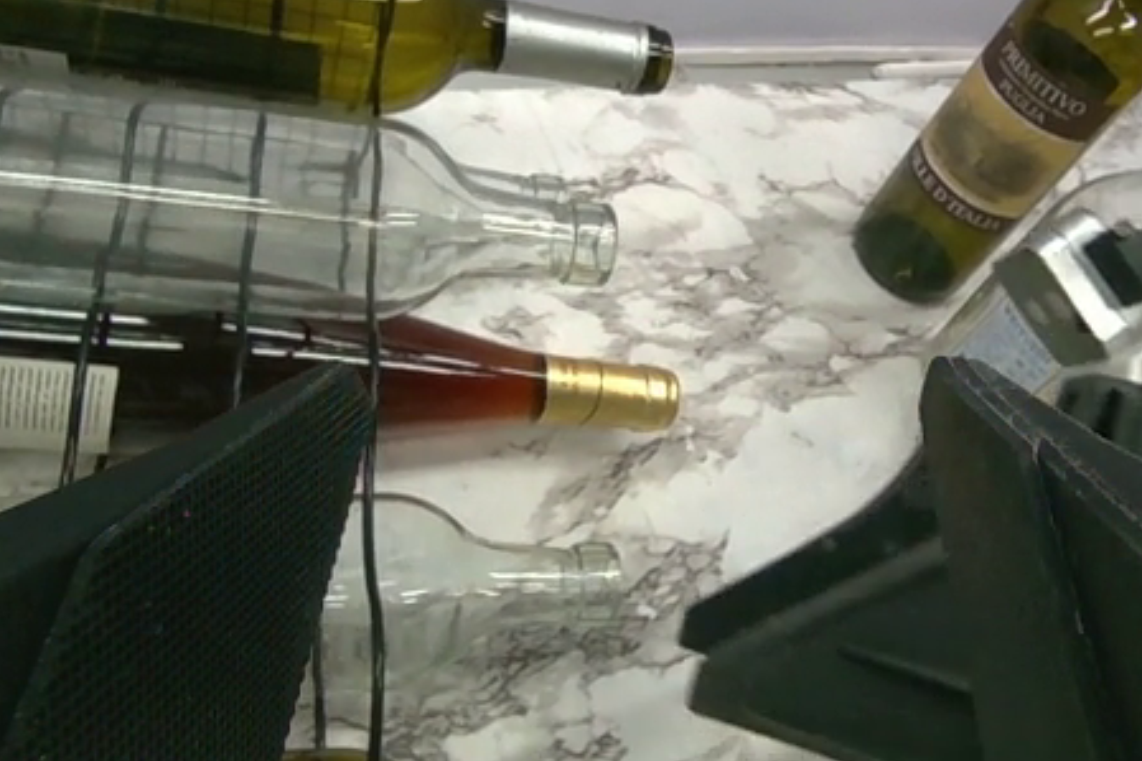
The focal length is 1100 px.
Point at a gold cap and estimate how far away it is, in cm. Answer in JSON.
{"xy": [606, 395], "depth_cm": 46.6}
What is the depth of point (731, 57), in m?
0.731
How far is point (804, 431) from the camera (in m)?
0.556
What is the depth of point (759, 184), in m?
0.663
